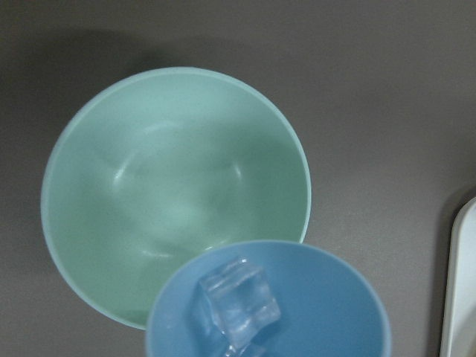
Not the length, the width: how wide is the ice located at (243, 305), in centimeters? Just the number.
3.1
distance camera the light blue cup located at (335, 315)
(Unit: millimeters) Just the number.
160
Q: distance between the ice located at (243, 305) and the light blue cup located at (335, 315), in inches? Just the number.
1.7
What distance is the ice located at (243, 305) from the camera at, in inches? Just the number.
6.3
